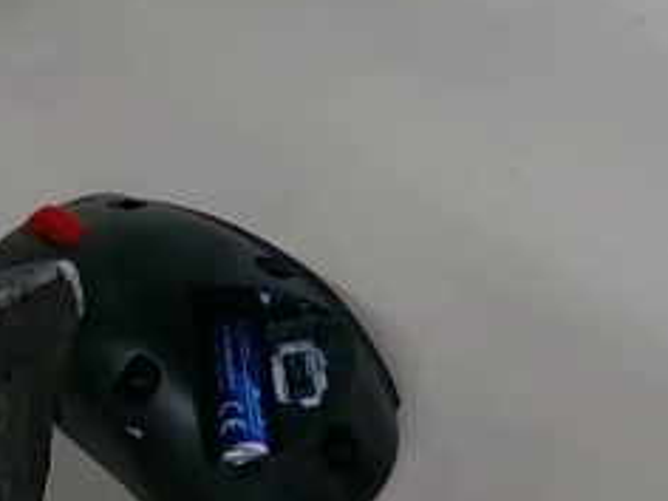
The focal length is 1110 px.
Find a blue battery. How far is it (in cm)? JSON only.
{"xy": [242, 425], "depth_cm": 21.2}
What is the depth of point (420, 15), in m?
0.35
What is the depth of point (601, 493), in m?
0.23
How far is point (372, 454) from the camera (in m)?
0.22
